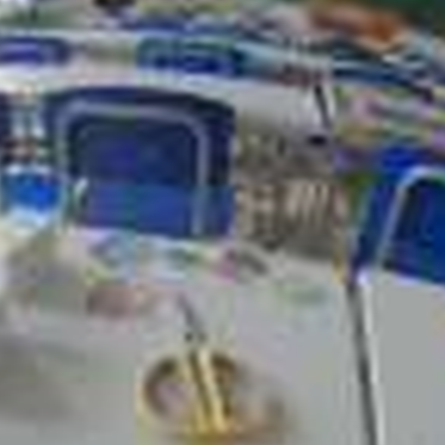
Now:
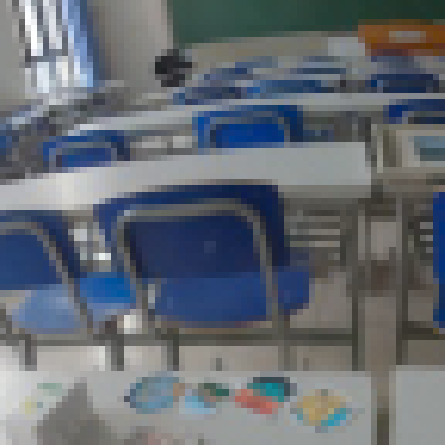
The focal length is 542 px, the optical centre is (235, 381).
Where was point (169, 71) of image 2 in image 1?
[110, 3]
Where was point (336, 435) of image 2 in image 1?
[314, 313]
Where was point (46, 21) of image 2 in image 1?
out of view
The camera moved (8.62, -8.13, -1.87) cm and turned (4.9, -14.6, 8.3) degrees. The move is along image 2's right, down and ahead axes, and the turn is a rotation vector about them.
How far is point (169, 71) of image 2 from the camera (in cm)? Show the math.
Match in image 1: (110, 3)
Lens distortion: too large to triangulate
Depth by eye: about 576.0 cm
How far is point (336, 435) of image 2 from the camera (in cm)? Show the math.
Match in image 1: (314, 313)
Lens distortion: small
Corrected for the turn = (314, 313) rotated by (-4.9, 14.6, -8.3) degrees = (454, 335)
Shift in x = 454 - 336 = 118 px
Pixels from centre = 454 - 235 = 219 px
Depth = (focal length * move right - pixels from centre * move ahead) / shift = (542 * 8.62 - 219 * (-1.87)) / 118 = (4672.04 - (-409.53)) / 118 = 5081.57 / 118 = 43.1 cm
